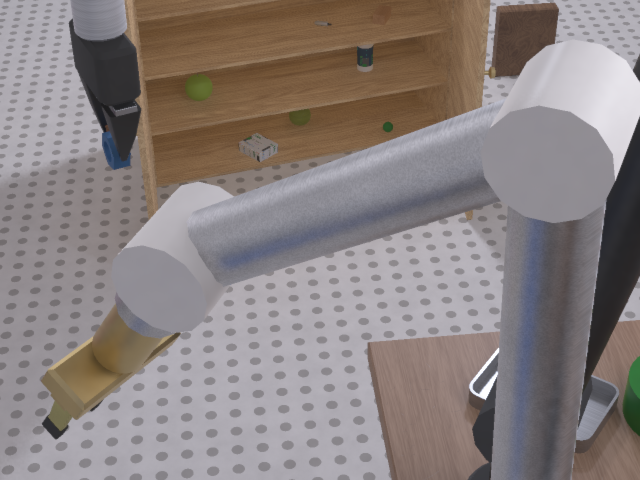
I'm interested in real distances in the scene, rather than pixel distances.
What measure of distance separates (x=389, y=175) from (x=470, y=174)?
50 millimetres

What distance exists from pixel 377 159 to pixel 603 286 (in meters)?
0.305

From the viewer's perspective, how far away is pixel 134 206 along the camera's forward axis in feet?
9.259

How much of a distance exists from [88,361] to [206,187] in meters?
0.183

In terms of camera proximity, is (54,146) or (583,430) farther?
(54,146)

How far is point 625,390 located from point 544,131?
731 mm

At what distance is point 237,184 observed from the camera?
2.893 metres

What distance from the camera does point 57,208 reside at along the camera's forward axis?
2820 millimetres

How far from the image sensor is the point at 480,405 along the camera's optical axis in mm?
1246

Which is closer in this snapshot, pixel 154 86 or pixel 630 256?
pixel 630 256

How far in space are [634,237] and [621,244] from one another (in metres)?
0.011

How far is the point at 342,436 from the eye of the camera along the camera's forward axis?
2.197 meters

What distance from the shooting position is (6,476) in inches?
83.81

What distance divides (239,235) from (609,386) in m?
0.683

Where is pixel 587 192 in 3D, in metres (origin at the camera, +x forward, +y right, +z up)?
(0.589, 0.140, 0.025)

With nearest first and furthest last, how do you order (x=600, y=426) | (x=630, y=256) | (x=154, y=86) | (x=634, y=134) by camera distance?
(x=634, y=134) < (x=630, y=256) < (x=600, y=426) < (x=154, y=86)

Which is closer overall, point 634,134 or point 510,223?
point 510,223

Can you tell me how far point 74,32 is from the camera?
1.000 m

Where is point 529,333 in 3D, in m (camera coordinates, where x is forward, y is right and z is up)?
(0.675, 0.126, -0.056)

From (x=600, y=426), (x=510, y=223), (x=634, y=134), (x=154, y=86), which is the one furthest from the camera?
(x=154, y=86)

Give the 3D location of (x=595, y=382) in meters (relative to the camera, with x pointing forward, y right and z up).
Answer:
(1.263, 0.310, -0.160)

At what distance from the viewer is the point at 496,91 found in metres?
3.250

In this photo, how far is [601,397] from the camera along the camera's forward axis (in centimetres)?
126.0
